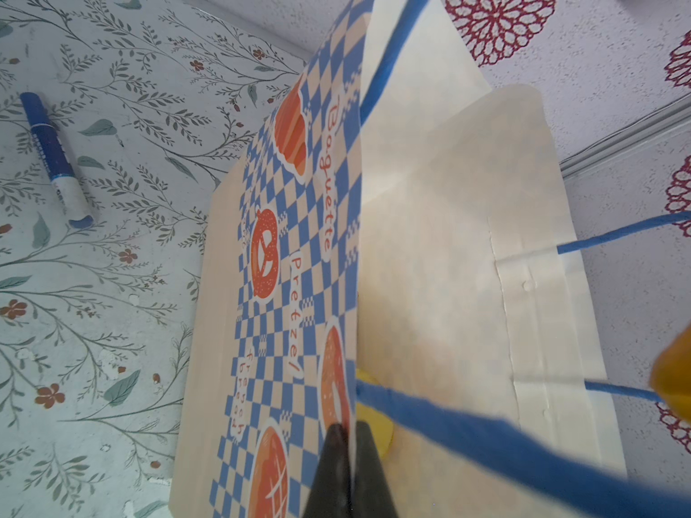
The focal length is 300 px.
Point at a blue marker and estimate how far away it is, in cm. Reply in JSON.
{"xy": [57, 164], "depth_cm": 28.2}
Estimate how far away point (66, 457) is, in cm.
25.2
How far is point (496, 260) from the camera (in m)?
0.25
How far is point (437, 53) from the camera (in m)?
0.17
